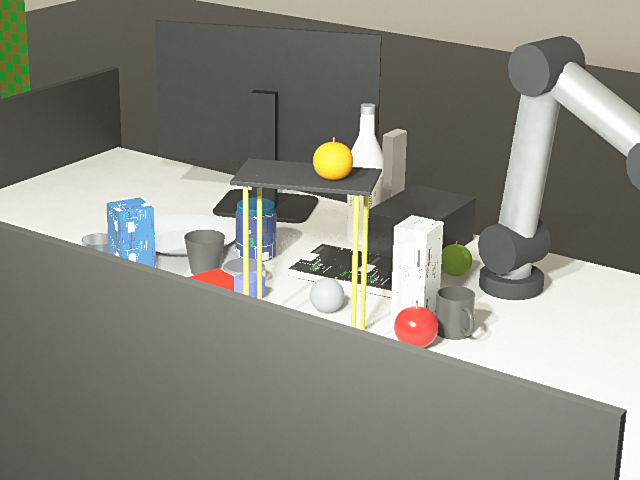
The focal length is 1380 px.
| the cup at (x=204, y=250) width, estimated | 0.07 metres |
| the mug at (x=455, y=312) depth | 2.51 metres |
